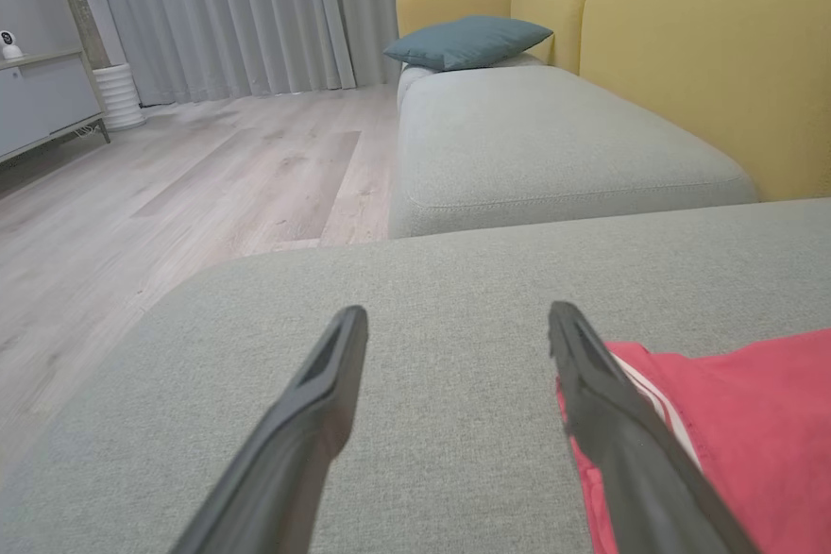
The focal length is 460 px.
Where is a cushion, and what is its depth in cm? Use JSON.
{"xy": [466, 43], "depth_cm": 159.4}
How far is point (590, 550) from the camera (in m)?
0.210
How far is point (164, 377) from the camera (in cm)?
33.7
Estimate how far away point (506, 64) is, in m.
1.717
